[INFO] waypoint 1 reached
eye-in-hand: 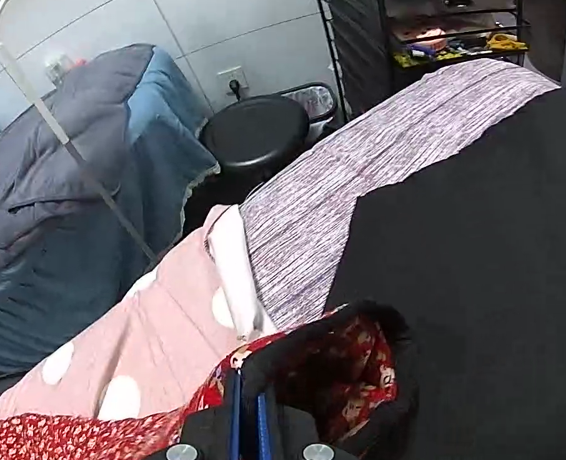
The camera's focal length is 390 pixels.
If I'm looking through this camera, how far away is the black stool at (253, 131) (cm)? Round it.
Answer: About 102 cm
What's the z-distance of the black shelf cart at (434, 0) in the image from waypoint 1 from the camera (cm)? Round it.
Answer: About 82 cm
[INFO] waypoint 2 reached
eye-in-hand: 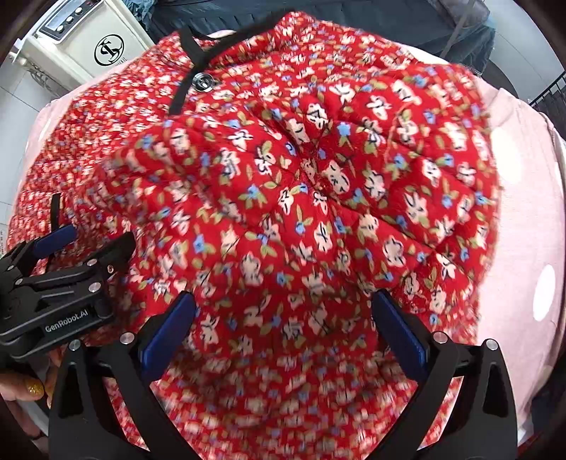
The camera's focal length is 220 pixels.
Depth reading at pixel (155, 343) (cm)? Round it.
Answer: About 6 cm
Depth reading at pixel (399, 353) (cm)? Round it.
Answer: About 7 cm
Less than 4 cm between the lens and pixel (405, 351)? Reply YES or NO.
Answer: NO
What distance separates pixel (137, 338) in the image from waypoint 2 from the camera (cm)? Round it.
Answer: About 6 cm
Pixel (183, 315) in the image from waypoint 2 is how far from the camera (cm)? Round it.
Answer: About 9 cm
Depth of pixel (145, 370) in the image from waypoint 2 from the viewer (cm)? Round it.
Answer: About 5 cm
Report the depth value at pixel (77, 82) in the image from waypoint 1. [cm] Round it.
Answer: About 83 cm
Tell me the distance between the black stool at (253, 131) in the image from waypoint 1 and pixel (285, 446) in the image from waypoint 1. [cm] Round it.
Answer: About 100 cm
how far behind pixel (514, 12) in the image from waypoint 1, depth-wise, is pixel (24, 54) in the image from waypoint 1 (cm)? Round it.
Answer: About 20 cm
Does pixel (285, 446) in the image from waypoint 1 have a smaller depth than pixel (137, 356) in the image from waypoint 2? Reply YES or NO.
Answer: NO
